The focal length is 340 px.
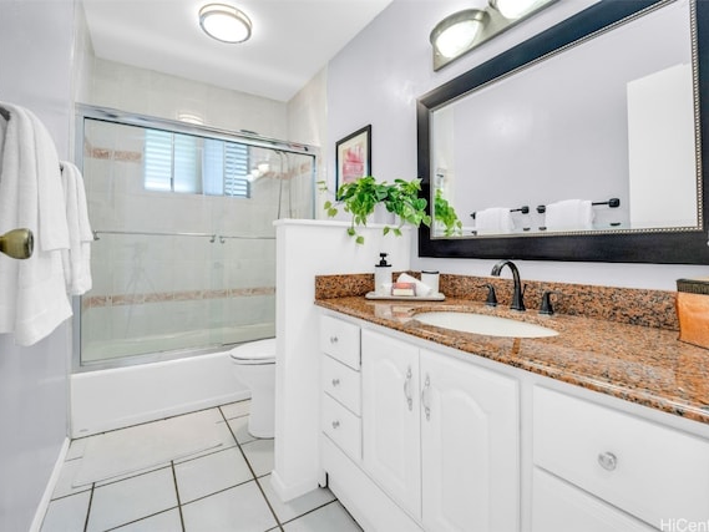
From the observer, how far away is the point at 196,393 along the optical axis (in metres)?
2.22

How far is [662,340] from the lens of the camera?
792mm

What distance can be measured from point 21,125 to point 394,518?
4.83ft

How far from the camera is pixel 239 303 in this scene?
2.96 m

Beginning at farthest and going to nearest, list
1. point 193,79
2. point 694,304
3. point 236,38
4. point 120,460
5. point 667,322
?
point 193,79
point 236,38
point 120,460
point 667,322
point 694,304

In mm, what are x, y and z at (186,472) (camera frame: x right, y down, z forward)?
(-764, 943, 1577)

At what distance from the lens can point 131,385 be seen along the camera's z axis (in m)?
2.04

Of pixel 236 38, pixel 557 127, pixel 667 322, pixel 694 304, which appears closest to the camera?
pixel 694 304

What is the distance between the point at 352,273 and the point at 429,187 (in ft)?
1.97

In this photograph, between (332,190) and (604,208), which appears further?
(332,190)

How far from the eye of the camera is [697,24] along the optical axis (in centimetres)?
88

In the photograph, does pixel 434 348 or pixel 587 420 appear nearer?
pixel 587 420

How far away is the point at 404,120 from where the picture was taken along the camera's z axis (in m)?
1.90

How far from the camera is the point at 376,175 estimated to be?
2118 mm

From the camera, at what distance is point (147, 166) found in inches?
104

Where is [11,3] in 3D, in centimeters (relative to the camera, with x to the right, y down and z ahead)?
(-94, -72, 96)

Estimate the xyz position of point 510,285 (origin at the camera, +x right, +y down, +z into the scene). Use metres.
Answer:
(0.62, 0.08, 1.34)

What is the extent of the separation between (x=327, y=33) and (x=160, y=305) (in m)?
2.33

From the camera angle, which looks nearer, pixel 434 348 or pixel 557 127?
pixel 434 348

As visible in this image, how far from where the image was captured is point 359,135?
2.24 m

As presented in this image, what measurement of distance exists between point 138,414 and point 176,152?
6.16ft

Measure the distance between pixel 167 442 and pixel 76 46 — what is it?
7.45 feet

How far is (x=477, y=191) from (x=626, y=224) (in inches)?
23.5
